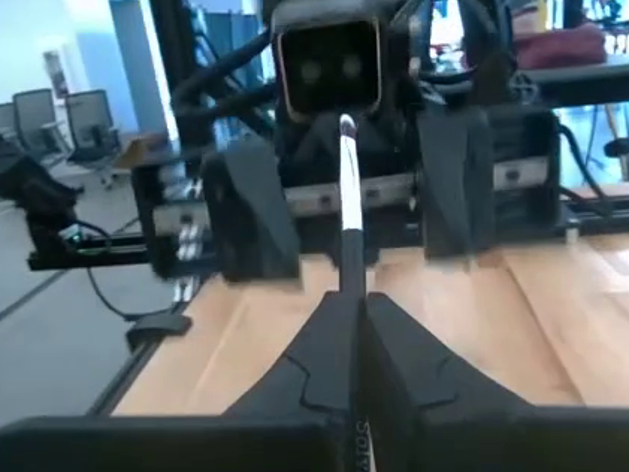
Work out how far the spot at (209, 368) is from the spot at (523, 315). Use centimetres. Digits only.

26.9

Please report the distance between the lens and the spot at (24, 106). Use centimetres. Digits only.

414.0

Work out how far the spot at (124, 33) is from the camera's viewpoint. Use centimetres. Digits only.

469.1

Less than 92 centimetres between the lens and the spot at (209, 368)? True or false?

true

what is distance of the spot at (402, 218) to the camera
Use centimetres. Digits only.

22.4

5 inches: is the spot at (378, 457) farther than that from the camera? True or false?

false

